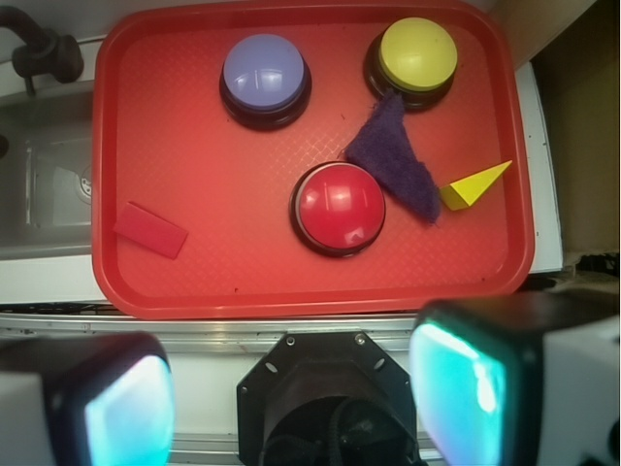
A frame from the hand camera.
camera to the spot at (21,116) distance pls About 30.8 cm.
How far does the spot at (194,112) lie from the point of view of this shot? 30.7 cm from the camera.
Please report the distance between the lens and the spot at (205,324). The depth is 29.5 cm.
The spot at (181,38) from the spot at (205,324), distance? About 28.4 cm.
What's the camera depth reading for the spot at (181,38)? The spot at (181,38) sits about 31.1 cm away.
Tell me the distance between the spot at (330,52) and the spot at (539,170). About 24.4 cm, straight-line.
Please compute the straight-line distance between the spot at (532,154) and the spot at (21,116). About 53.3 cm apart.
